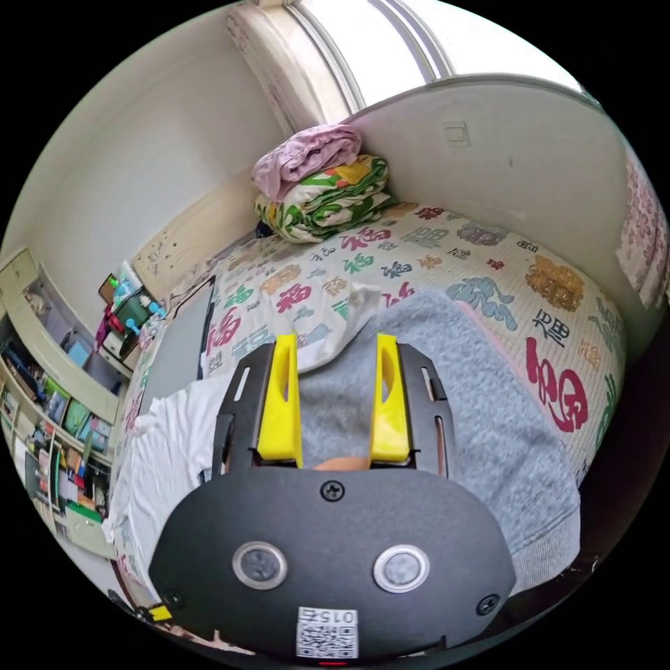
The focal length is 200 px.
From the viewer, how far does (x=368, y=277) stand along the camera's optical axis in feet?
2.34

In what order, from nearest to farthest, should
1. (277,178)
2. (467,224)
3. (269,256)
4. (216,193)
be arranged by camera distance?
1. (467,224)
2. (277,178)
3. (269,256)
4. (216,193)

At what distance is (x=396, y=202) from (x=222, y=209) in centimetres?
197.9

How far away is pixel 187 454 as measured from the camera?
457mm

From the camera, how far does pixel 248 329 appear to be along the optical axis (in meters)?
0.78

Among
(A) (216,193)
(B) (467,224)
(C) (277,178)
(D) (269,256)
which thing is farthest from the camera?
(A) (216,193)

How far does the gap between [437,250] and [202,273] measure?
7.066 ft

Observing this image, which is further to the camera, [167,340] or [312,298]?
[167,340]

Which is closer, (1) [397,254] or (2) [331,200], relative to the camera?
(1) [397,254]

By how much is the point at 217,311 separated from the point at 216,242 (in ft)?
5.24

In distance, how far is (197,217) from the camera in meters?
1.73

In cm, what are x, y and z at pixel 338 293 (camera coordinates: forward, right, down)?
(71.4, 1.2, -18.7)

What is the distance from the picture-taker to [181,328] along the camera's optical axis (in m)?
1.12

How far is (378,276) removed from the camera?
0.70 metres

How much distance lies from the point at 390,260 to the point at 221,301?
994 mm

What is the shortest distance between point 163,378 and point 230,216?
2.04 metres

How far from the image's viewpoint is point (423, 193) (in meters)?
0.91

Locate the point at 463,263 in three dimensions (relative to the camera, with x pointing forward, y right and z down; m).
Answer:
(0.557, 0.434, -0.273)

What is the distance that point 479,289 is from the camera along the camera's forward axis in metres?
0.46

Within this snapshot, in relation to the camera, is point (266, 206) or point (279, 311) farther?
point (266, 206)

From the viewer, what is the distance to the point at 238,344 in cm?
73.1

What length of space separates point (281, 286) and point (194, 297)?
3.663ft

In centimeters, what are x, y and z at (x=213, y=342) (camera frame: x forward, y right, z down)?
(82.3, -56.8, -0.9)
